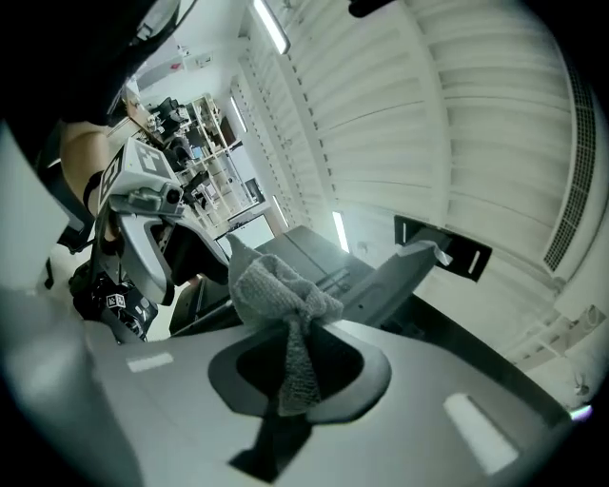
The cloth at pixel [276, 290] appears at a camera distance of 3.7 inches.
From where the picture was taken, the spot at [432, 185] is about 38.3 inches away.
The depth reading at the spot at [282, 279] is 4.1 inches.
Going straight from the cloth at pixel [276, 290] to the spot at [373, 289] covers 7.2 inches.
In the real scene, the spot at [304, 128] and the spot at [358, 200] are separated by 52.1 inches, point to point.
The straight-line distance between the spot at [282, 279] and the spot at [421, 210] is 64.7 inches.
